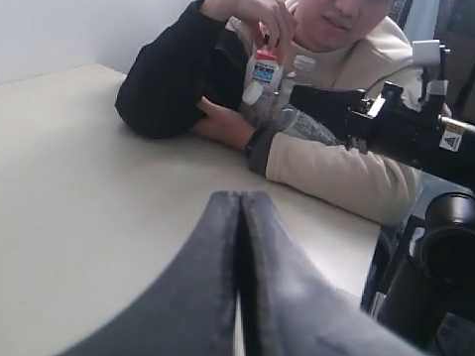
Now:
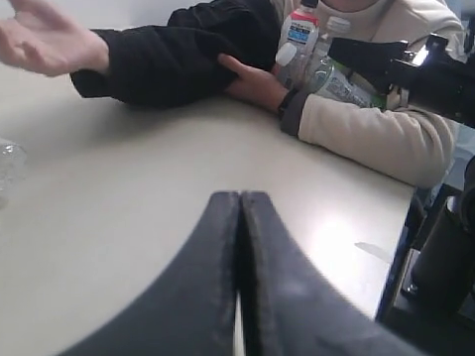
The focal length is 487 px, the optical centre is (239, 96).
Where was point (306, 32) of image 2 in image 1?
[271, 71]
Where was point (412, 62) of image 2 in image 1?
[367, 114]
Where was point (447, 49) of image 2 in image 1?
[402, 97]
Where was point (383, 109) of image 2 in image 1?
[348, 147]
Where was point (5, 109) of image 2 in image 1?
out of view
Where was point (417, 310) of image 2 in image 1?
out of view
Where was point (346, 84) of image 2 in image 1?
[313, 122]
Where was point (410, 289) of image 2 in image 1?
hidden
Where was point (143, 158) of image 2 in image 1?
[107, 205]
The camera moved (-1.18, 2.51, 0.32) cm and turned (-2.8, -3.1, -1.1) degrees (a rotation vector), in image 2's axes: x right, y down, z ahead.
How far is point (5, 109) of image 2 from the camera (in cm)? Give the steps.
Match in image 1: out of view, so can't triangulate
Depth ≈ 66.6 cm
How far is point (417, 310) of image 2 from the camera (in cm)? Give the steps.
Match in image 1: out of view, so can't triangulate
Depth ≈ 48.3 cm
